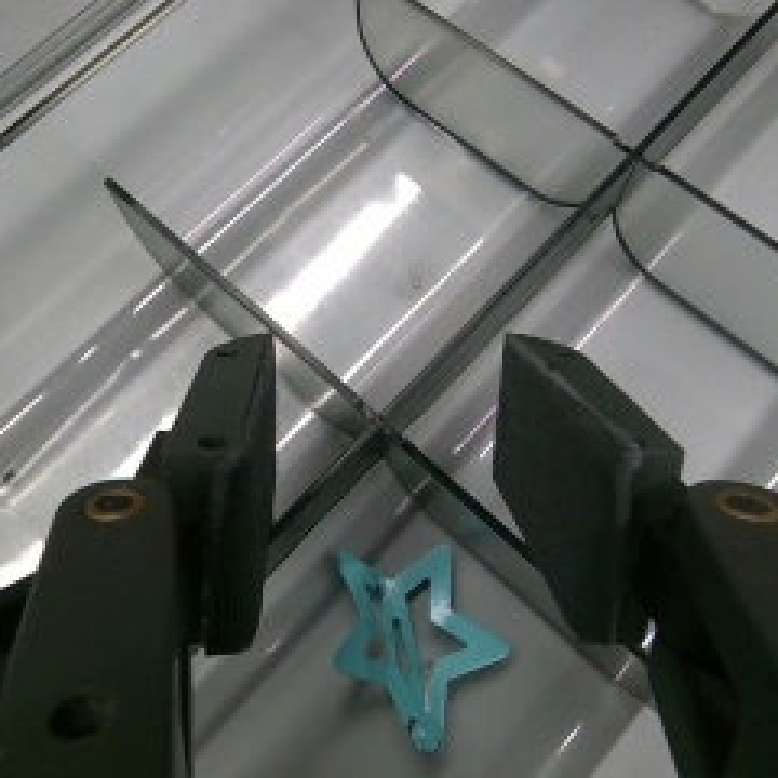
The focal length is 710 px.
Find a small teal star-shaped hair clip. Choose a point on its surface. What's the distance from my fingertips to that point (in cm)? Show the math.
Where the fingertips would meet: at (401, 436), depth ≈ 11.4 cm
Small teal star-shaped hair clip: at (419, 692), depth ≈ 10.4 cm
Ahead = object depth − fingertip depth = 10.4 − 11.4 = -1.0 cm
Right of the fingertips ≈ 0.2 cm
Down from the fingertips ≈ 3.7 cm
Total distance = √(ahead² + right² + down²) = √((-1.0)² + 0.2² + 3.7²) = 3.8 cm
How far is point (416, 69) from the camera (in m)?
0.13
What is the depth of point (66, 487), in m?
0.12
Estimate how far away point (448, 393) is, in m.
0.12
